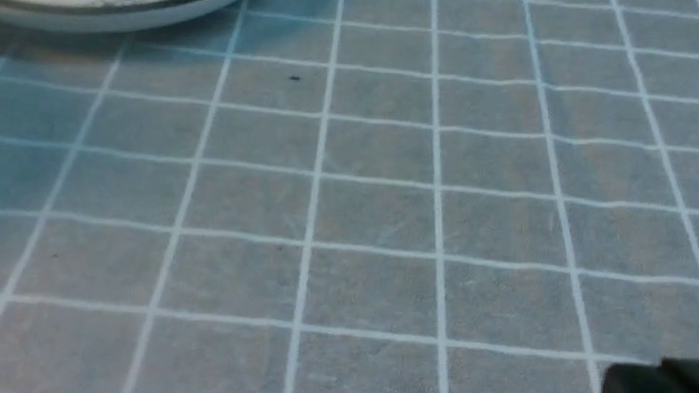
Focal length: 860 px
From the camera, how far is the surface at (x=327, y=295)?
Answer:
300 mm.
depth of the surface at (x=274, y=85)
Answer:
388 mm.
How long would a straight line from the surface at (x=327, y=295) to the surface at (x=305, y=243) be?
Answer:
26 mm.
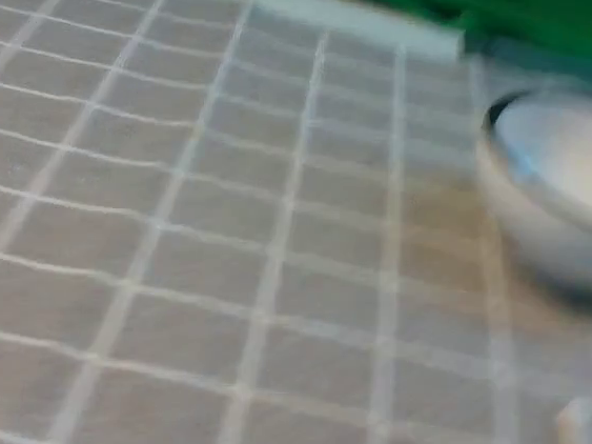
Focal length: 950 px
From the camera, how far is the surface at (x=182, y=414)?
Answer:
306 mm.
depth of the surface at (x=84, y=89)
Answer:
451 mm.
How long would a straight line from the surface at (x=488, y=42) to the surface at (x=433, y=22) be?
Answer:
39 mm.
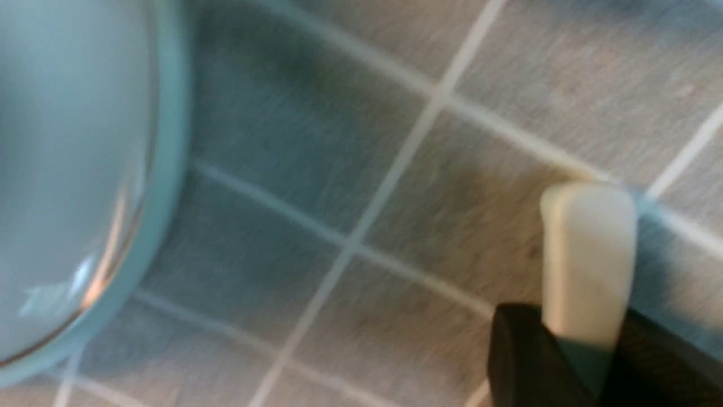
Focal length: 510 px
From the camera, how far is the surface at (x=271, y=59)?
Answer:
99 mm.
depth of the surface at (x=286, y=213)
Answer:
113 mm.
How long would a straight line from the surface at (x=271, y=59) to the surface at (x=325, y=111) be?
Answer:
14 mm.
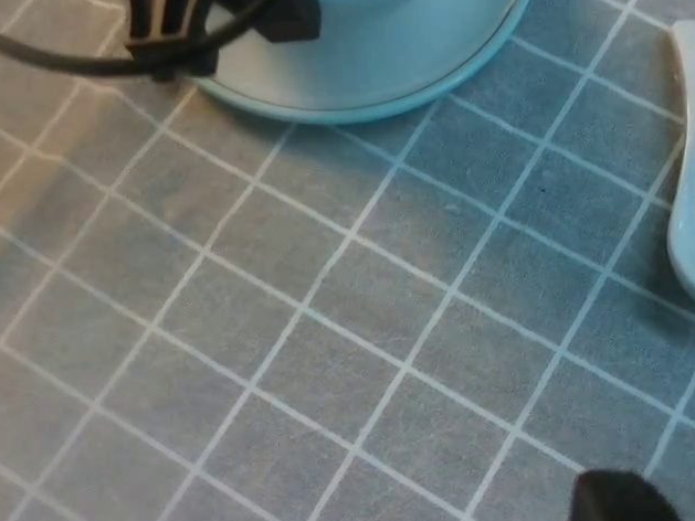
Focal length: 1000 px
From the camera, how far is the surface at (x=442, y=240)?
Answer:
420 mm.
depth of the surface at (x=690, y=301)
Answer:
408 mm.
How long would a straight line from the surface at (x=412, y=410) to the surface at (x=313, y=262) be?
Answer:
74 mm.
